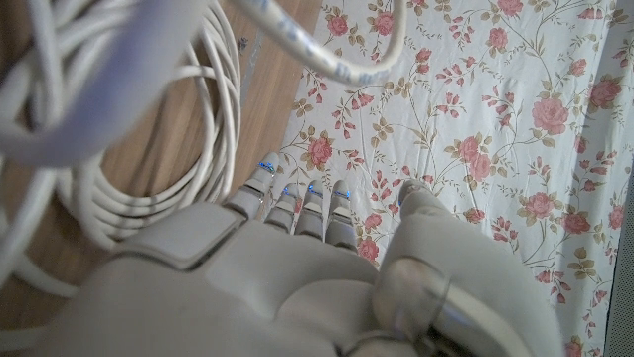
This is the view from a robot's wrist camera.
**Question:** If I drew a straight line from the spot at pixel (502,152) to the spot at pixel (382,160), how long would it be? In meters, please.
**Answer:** 0.294 m

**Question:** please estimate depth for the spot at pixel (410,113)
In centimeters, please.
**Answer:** 54.0 cm

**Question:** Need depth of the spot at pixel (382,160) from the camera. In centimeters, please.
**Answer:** 53.1 cm

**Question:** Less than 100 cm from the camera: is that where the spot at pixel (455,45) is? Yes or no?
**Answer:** Yes

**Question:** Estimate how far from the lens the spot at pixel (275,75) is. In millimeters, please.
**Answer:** 341 mm

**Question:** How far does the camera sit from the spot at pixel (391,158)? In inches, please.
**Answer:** 20.9 in

